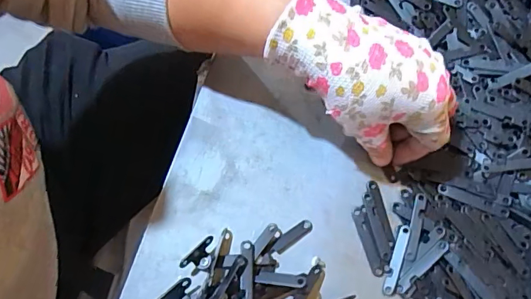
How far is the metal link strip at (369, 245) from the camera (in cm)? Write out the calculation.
Endpoints: (356, 207), (379, 277)
Actual span ~ 5.5 cm
Span in pixels = sqrt((379 - 356)**2 + (277 - 207)**2) = 74 px
Focal length ~ 450 px
Depth = focal length * actual span / span in pixels = 450 * 5.5 / 74 = 33.4 cm
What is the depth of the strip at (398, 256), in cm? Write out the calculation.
Endpoints: (406, 225), (387, 296)
Actual span ~ 5.4 cm
Span in pixels = sqrt((406 - 387)**2 + (296 - 225)**2) = 73 px
Depth = focal length * actual span / span in pixels = 450 * 5.4 / 73 = 33.3 cm
